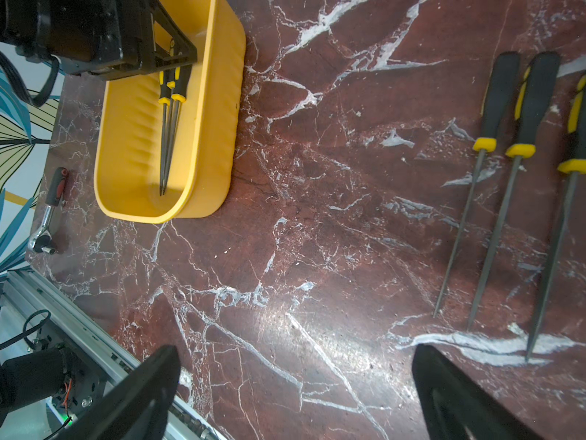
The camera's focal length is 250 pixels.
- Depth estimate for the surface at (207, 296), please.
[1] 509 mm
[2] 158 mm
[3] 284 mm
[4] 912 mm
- 3
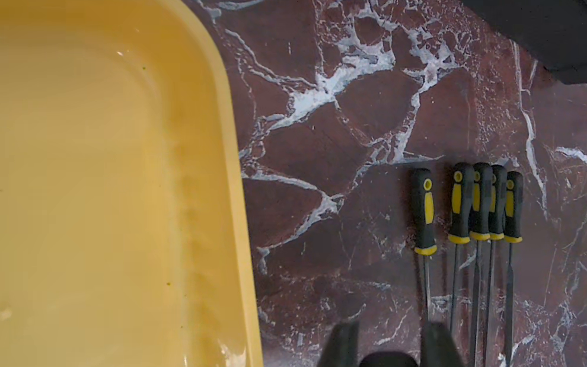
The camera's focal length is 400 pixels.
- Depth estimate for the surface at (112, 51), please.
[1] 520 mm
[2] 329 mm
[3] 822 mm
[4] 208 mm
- 4
